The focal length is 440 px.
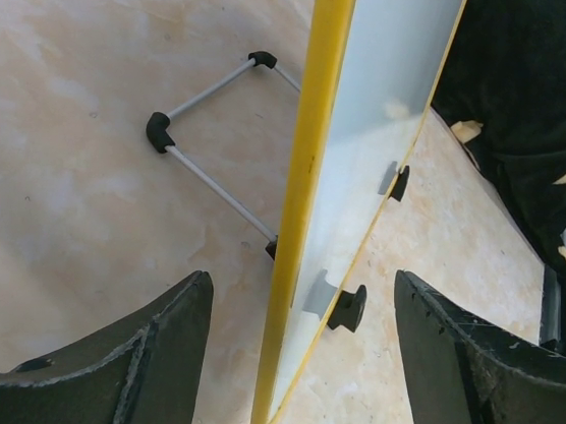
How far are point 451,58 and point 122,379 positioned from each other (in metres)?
0.607

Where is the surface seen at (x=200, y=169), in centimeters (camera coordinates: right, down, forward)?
(-4.8, -2.5, 26.1)

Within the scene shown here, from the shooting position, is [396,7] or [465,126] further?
[465,126]

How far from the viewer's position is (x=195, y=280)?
13.7 cm

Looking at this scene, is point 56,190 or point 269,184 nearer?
point 56,190

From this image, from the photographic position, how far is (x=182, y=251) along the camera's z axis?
234 mm

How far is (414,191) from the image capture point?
17.56 inches

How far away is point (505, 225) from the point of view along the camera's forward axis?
57.9cm

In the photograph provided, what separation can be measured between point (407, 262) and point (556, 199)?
1.101ft

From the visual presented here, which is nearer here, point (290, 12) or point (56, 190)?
point (56, 190)

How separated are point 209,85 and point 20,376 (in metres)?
0.277

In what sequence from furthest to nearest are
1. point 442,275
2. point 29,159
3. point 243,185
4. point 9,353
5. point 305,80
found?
point 442,275, point 243,185, point 29,159, point 9,353, point 305,80

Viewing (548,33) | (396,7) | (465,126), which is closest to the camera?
(396,7)

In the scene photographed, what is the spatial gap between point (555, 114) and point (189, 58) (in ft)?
1.548

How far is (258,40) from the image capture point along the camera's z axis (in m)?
0.387

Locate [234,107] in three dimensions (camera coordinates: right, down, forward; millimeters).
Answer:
(-35, -75, 320)

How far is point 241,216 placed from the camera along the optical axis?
0.274 meters

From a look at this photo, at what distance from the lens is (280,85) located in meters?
0.374

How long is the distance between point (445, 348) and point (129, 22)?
284mm

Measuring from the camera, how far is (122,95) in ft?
0.850

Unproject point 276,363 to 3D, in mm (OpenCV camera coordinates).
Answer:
(-2, 49, 140)

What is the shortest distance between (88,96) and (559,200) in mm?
583

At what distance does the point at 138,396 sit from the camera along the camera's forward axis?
0.276 ft
